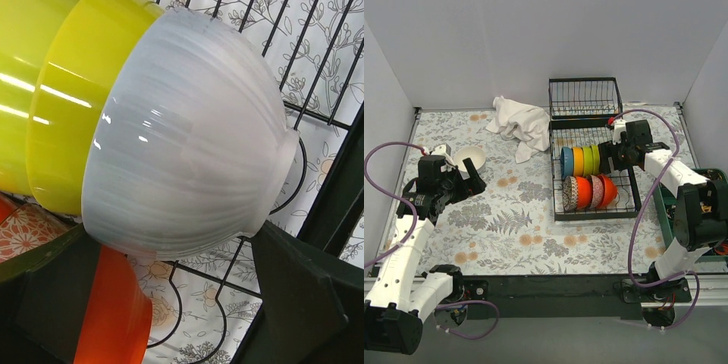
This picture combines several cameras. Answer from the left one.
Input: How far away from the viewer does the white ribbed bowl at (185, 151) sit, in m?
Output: Roughly 0.093 m.
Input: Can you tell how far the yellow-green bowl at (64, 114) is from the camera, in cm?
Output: It's 10.2 cm away.
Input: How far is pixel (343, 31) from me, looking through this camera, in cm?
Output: Maybe 19.3 cm.
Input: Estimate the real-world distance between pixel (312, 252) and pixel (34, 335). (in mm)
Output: roughly 86 mm
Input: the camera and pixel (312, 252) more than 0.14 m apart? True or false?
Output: False
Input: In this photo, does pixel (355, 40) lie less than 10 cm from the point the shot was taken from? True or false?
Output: False
